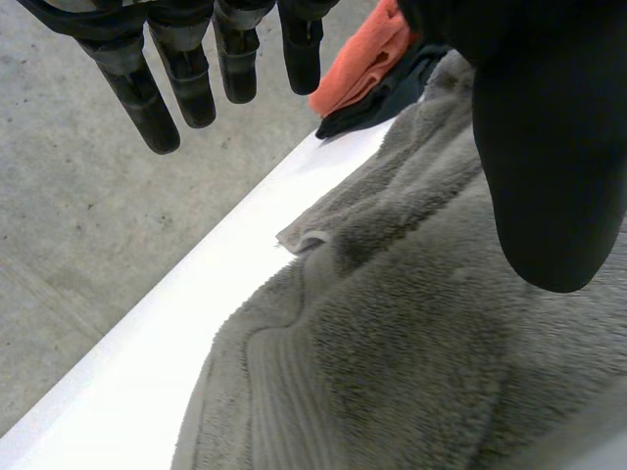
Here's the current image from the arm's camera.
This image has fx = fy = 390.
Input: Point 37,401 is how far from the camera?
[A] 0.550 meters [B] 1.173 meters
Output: [A] 0.550 meters
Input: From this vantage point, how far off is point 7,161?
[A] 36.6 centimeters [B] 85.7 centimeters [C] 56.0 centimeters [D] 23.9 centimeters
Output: [C] 56.0 centimeters
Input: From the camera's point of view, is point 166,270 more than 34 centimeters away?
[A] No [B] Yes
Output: [B] Yes
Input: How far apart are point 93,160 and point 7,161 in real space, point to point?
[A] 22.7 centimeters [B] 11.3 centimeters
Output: [B] 11.3 centimeters
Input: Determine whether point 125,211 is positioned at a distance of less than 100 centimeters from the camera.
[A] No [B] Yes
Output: [B] Yes
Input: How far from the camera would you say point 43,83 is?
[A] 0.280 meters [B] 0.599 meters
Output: [B] 0.599 meters
